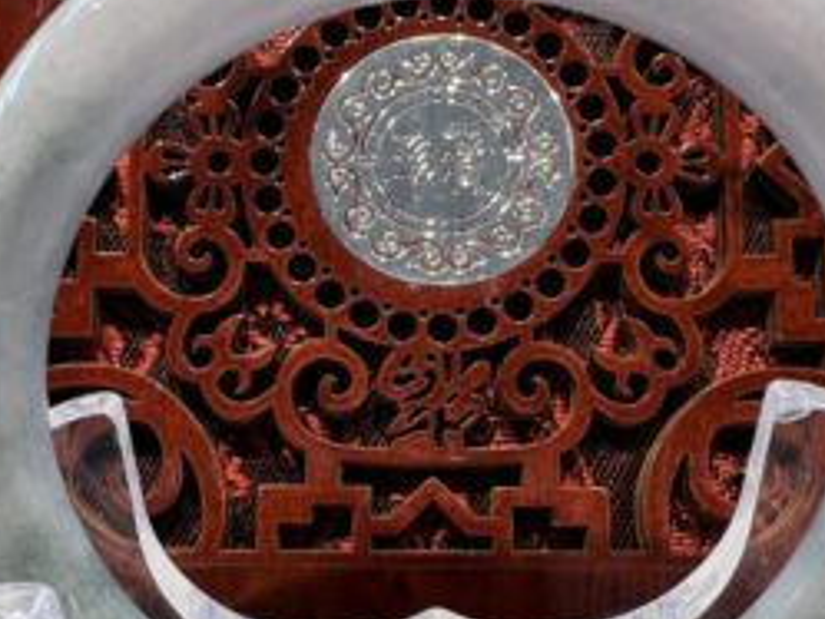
distance camera the engraved metal ornament
I need it in centimeters. Just the number. 20.5
distance camera the spot at x=621, y=210
I need it in centimeters. Just the number. 21.0
distance camera the spot at x=641, y=491
I need it in centimeters. Just the number. 21.3
distance camera the spot at x=448, y=435
I need it in centimeters. Just the number. 21.4
